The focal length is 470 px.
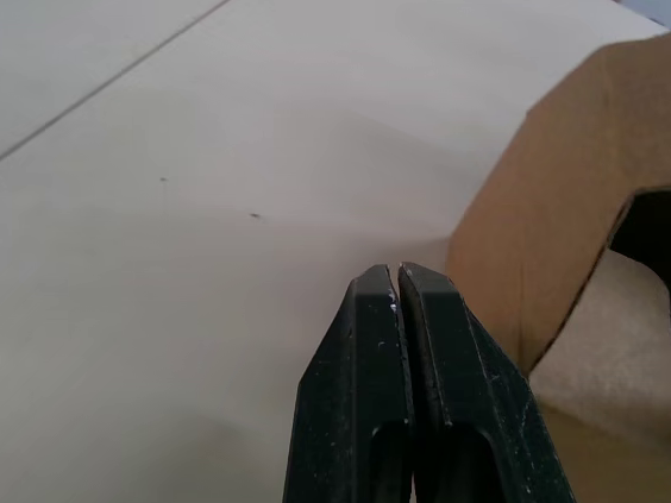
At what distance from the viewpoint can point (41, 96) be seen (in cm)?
18.0

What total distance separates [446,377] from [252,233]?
0.120 m

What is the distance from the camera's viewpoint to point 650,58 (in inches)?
3.57

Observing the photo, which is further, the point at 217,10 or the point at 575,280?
the point at 217,10

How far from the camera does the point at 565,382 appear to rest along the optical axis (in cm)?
8.3

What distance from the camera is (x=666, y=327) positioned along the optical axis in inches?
3.79

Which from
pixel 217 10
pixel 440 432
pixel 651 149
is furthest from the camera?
pixel 217 10

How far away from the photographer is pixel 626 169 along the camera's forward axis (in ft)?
0.259

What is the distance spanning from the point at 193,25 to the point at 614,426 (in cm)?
24.4

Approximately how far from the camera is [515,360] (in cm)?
8.6

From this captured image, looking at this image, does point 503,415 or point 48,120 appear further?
point 48,120

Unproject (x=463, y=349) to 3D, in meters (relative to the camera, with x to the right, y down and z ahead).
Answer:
(0.018, 0.013, 0.065)

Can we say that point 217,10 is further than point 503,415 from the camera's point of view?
Yes

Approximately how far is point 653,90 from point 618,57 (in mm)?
12

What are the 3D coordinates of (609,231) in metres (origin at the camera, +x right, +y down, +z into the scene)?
(0.047, -0.003, 0.078)

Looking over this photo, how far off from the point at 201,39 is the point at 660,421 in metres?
0.237

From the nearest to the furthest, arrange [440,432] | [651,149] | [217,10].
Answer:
[440,432]
[651,149]
[217,10]

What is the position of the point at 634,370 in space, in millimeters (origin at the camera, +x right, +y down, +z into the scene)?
(57, 23, 87)

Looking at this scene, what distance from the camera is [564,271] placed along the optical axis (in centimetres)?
8.2

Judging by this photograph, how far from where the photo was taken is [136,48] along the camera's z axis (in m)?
0.213

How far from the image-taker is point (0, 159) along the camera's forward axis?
0.528 ft
